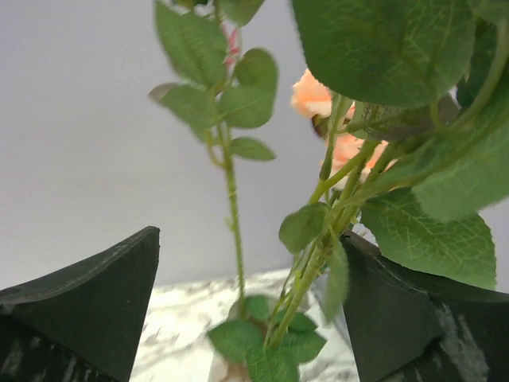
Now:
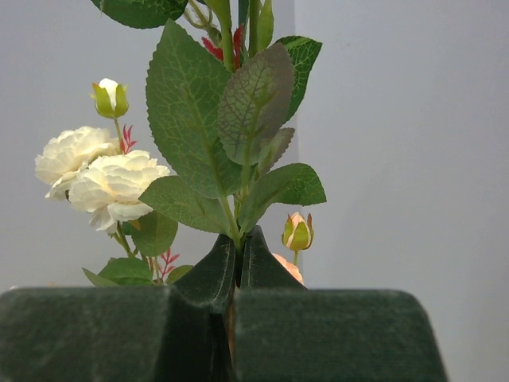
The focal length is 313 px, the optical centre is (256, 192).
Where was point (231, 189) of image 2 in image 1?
moved
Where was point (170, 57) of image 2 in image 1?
moved
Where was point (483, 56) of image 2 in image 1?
out of view
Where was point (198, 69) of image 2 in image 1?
moved
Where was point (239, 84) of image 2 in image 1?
moved
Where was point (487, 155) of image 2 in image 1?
out of view
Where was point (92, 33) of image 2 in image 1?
out of view
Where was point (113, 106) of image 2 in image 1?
out of view
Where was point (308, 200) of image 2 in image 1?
moved
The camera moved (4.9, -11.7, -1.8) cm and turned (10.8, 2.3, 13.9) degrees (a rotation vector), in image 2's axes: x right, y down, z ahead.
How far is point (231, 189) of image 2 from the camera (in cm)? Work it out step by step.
Match in image 1: it moved, so can't triangulate
Depth ≈ 10.9 cm
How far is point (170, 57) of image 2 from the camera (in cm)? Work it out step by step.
Match in image 1: it moved, so can't triangulate
Depth ≈ 9.2 cm
